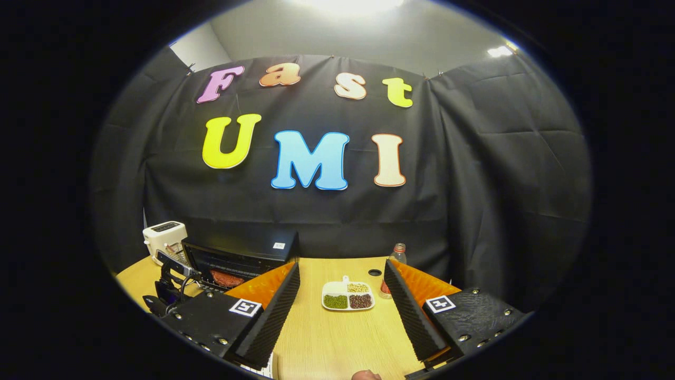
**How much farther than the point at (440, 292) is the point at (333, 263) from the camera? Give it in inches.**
approx. 22.1 in

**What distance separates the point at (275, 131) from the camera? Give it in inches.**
approx. 27.4 in

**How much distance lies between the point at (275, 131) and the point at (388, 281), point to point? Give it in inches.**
approx. 30.6 in

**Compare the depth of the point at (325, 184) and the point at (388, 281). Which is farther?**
the point at (325, 184)

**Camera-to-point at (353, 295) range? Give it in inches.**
approx. 15.9 in

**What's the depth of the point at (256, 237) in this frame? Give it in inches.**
approx. 17.7 in

